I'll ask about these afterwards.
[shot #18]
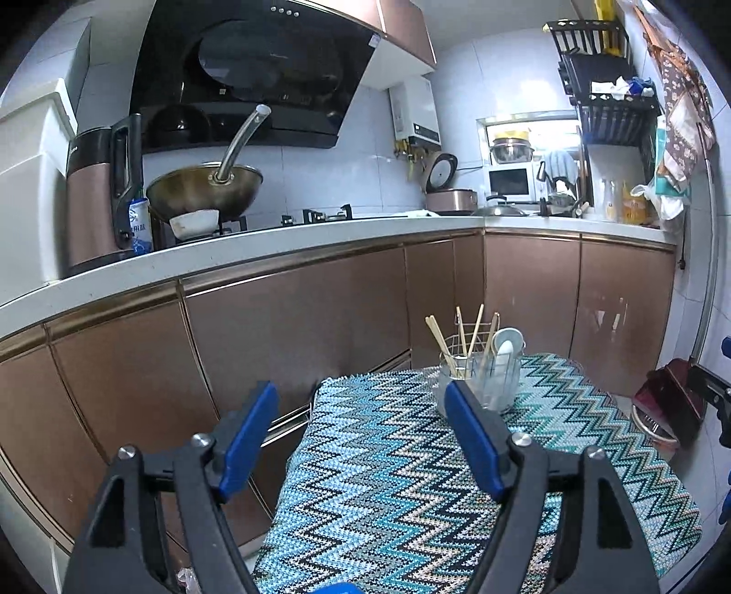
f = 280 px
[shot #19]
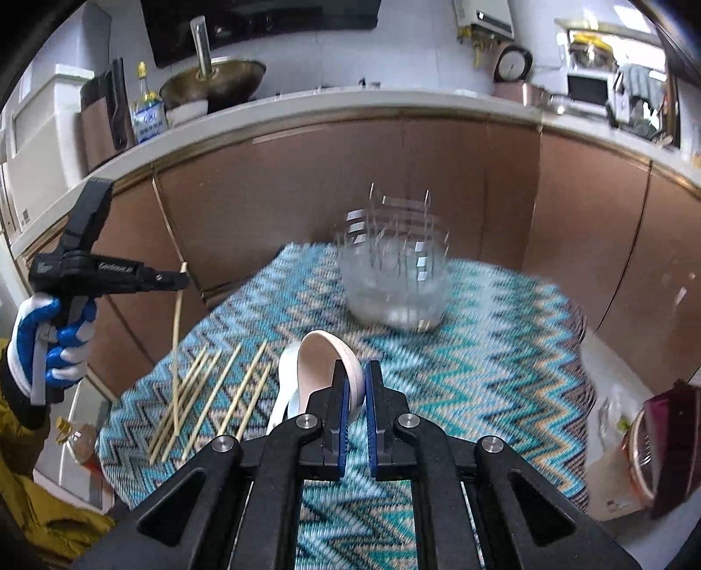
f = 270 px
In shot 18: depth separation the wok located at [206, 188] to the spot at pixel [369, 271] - 161 mm.
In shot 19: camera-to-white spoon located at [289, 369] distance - 315 mm.
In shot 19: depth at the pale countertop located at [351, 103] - 465 mm.
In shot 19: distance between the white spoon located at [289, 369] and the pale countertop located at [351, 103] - 526 mm.
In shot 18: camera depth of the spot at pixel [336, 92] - 882 mm.
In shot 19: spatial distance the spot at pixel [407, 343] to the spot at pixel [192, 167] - 517 mm.
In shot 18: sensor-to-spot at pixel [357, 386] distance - 583 mm.
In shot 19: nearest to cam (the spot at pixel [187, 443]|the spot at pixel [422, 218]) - The spot at pixel [187, 443].
